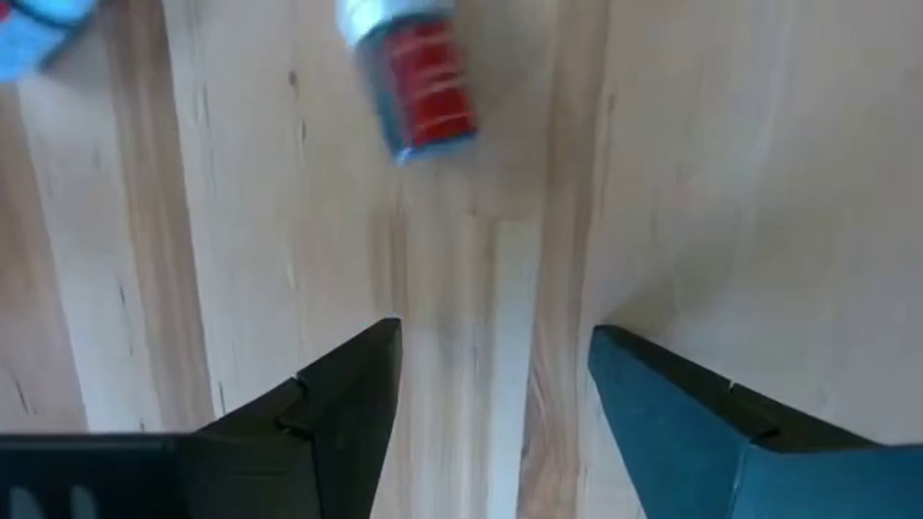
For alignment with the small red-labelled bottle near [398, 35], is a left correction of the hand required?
yep

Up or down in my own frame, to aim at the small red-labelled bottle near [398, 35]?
up

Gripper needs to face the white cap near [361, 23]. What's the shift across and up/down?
left: 1.1 inches, then up: 2.6 inches

